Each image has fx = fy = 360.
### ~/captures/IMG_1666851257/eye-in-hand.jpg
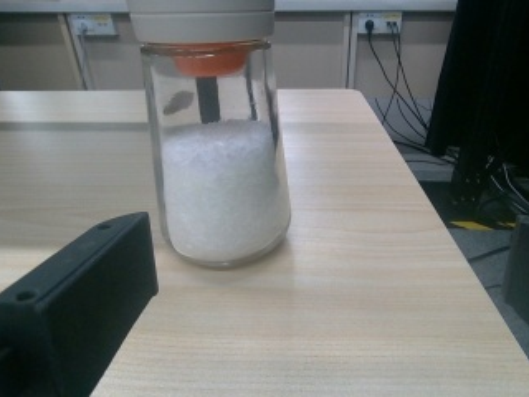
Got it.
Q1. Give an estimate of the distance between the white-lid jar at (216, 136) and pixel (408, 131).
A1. 162.9 cm

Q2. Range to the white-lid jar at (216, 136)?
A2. 16.0 cm

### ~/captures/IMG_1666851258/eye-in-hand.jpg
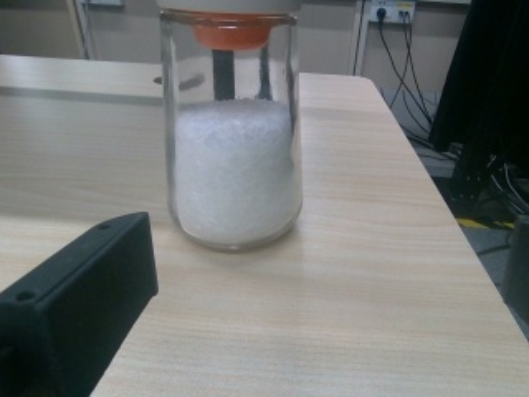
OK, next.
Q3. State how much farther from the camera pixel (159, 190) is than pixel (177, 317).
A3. 9.0 cm

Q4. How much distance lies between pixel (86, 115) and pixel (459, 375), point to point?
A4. 37.5 cm

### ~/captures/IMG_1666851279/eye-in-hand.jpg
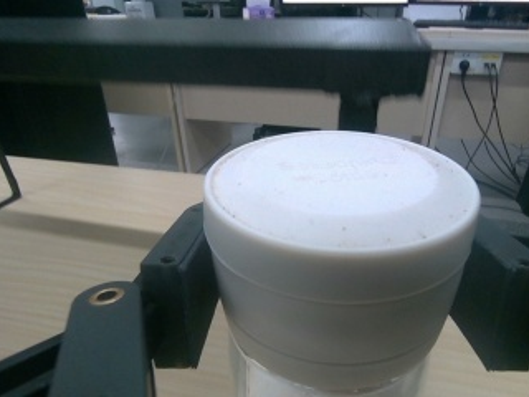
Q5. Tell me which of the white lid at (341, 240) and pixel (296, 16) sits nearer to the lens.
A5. the white lid at (341, 240)

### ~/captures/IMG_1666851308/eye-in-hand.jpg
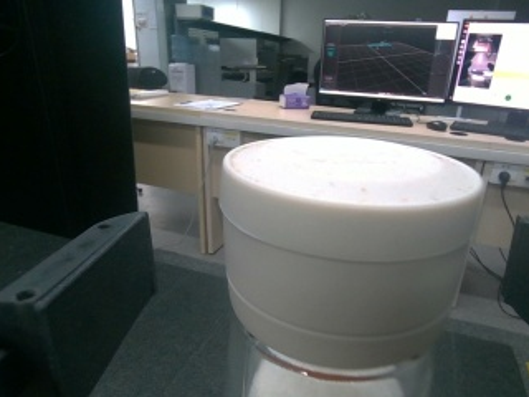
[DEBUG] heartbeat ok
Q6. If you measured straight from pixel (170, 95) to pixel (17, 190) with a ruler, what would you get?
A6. 95.9 cm

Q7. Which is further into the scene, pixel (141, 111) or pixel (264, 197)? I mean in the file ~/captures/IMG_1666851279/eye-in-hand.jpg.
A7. pixel (141, 111)

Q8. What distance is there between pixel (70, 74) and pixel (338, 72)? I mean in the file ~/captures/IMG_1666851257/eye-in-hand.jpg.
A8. 119.7 cm

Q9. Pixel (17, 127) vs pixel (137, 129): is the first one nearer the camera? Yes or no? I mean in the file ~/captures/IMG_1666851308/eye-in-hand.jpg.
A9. yes

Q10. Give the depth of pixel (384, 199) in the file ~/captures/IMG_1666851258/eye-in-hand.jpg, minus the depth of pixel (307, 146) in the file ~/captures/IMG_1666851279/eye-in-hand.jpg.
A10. 15.1 cm

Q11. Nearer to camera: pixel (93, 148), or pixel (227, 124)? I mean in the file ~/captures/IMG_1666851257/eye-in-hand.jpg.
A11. pixel (227, 124)

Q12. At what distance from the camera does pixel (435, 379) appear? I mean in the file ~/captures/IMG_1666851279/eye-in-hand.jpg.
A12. 25.1 cm

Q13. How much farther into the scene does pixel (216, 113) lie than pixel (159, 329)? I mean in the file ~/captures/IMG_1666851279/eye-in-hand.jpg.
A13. 168.0 cm

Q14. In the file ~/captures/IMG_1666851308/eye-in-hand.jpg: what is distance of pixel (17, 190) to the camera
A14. 150.2 cm

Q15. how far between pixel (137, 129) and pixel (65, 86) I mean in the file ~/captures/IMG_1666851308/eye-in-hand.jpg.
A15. 45.4 cm

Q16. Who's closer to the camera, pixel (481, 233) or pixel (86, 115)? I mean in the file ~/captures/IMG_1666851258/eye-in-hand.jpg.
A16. pixel (86, 115)

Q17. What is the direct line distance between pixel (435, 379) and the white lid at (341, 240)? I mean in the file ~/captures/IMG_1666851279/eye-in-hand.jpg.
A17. 25.8 cm

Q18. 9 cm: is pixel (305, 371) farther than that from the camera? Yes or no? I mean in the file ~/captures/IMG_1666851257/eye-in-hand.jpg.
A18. yes

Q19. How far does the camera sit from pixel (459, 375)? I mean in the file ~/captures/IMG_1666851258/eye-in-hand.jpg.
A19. 13.0 cm

